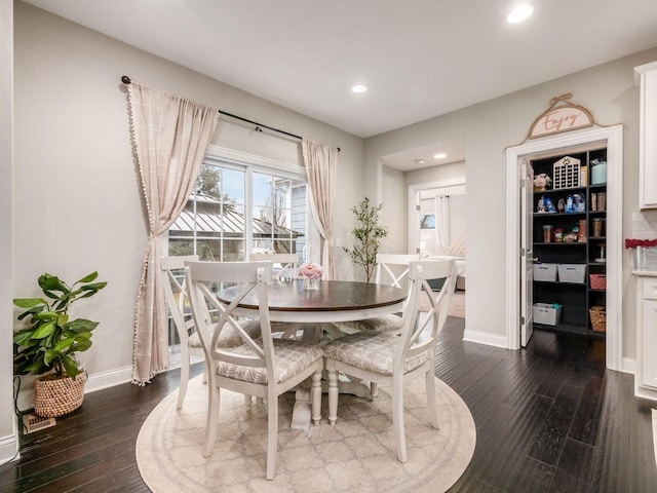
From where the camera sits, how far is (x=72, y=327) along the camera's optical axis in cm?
207

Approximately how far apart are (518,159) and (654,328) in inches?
75.7

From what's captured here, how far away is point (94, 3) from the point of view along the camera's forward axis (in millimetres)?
2182

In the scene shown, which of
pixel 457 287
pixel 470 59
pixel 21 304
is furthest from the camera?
pixel 457 287

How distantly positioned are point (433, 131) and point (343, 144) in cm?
127

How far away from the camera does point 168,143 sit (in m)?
2.74

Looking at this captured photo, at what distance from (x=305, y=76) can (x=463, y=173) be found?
10.6ft

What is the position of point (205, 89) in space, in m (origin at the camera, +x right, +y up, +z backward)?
(-1.20, 1.54, -3.09)

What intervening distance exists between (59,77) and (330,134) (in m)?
2.92

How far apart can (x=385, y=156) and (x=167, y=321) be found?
143 inches

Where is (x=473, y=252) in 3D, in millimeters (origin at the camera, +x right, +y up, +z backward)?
(1718, -67, -3729)

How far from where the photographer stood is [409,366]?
67.3 inches

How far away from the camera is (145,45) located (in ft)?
8.65

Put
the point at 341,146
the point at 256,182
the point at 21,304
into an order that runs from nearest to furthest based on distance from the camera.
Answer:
1. the point at 21,304
2. the point at 256,182
3. the point at 341,146

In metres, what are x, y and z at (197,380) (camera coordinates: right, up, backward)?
(-1.08, -1.11, -2.60)

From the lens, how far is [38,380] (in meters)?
2.04

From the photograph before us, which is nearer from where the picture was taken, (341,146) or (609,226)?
(609,226)

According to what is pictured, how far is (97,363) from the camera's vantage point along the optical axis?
245 centimetres

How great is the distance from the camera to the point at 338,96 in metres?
3.52

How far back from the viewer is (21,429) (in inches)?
74.3

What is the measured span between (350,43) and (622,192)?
269 centimetres

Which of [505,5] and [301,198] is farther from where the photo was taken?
[301,198]
